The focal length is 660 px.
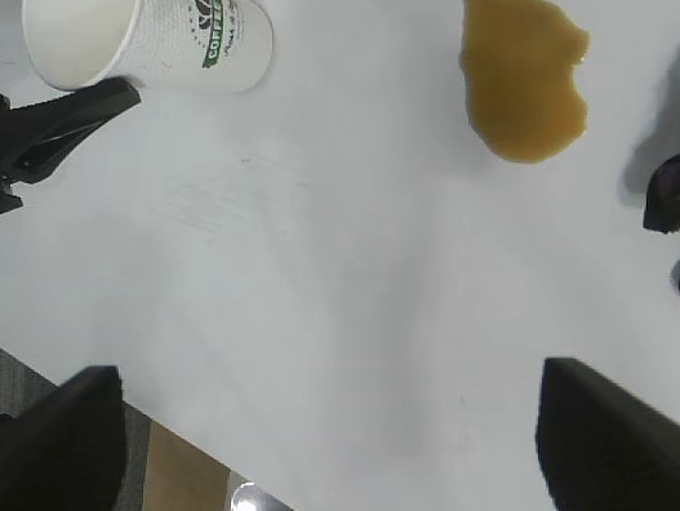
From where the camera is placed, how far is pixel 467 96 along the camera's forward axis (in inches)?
13.41

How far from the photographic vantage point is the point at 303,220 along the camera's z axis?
395 mm

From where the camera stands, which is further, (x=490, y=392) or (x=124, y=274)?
(x=124, y=274)

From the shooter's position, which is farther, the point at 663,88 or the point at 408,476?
the point at 408,476

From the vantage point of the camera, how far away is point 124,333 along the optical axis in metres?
0.472

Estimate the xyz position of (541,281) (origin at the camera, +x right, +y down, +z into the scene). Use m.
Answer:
(0.100, 0.013, 0.334)

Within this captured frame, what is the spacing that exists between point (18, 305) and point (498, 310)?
382 mm

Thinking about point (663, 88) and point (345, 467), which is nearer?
point (663, 88)

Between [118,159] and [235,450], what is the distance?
21.6 centimetres

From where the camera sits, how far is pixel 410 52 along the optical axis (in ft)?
1.158

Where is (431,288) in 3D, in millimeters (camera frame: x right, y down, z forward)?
(50, 18, 361)

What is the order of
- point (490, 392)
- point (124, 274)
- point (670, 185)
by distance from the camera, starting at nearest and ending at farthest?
point (670, 185), point (490, 392), point (124, 274)

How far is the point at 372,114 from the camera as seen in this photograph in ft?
1.204

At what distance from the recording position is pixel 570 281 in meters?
0.328

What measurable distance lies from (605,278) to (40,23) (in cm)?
28.4

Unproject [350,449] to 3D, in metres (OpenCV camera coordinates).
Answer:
(0.006, 0.115, 0.395)

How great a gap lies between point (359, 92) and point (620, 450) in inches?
12.01

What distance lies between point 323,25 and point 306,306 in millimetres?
164

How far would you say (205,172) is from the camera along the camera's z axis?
426 millimetres

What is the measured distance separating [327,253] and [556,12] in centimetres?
17.4

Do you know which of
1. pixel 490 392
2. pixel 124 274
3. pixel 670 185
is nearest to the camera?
pixel 670 185

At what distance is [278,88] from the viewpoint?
15.49 inches

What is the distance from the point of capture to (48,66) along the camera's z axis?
11.31 inches
